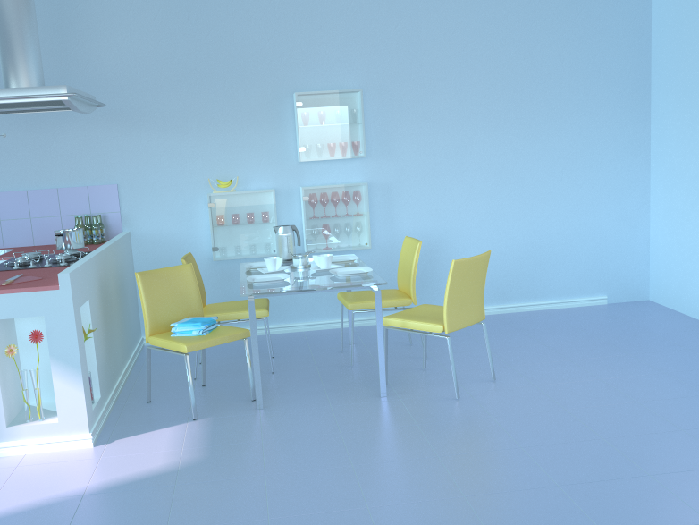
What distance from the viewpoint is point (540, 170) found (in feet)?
18.8

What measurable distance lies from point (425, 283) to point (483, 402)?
1.94 metres

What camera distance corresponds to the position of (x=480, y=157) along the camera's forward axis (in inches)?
222

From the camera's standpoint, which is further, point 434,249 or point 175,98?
point 434,249

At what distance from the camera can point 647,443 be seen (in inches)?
127

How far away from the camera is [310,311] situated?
18.5 ft

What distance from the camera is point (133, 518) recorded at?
9.22ft

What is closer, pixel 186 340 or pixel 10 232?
pixel 186 340

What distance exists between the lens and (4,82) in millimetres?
4153

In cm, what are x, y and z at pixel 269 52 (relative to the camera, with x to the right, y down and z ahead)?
(-54, -140, 536)

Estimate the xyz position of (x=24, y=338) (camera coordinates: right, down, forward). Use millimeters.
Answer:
(-1570, 367, 3797)

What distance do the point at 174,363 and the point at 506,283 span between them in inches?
96.3

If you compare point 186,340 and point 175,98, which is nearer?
point 186,340

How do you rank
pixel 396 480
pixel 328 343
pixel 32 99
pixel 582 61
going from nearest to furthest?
pixel 396 480 < pixel 32 99 < pixel 328 343 < pixel 582 61

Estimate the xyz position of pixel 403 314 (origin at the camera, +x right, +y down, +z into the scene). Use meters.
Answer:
(0.29, 0.27, 4.18)

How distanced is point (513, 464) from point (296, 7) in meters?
3.50

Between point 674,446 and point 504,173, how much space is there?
2.87 m

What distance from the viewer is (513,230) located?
5.75 m

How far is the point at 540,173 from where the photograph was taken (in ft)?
18.8

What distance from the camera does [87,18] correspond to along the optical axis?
517 centimetres

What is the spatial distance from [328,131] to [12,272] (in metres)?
2.25

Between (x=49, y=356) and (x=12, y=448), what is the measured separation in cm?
45

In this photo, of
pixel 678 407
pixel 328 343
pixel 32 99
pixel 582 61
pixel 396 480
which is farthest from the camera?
pixel 582 61
